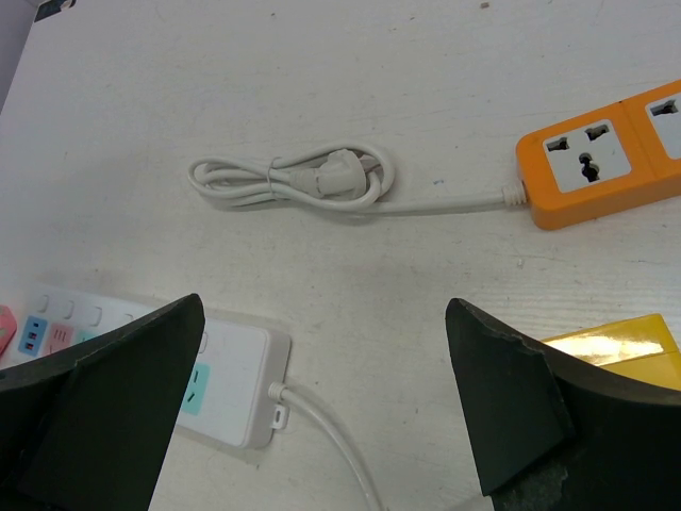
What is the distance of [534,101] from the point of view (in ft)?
0.876

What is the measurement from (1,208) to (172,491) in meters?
0.476

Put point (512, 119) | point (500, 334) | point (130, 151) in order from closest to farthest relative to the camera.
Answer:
1. point (500, 334)
2. point (512, 119)
3. point (130, 151)

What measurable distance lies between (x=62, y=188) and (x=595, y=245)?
21.71 inches

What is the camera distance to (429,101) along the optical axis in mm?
302

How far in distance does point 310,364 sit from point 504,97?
0.734 ft

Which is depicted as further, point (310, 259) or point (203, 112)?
point (203, 112)

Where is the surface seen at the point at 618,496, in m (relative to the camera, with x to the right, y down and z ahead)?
(0.042, 0.036, 0.063)

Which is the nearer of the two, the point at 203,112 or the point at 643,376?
the point at 643,376

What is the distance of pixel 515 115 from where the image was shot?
27.0 cm

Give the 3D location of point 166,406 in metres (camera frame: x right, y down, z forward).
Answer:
(-0.051, 0.042, 0.120)

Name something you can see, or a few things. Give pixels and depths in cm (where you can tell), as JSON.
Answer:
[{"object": "coiled white cable", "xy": [293, 181]}, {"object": "orange socket block", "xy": [596, 160], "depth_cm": 21.2}]

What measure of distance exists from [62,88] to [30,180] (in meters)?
0.136

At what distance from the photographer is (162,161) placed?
42.3cm

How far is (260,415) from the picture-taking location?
0.890 feet

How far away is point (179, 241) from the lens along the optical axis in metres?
0.381

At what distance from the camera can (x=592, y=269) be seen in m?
0.228

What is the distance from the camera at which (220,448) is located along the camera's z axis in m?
0.304
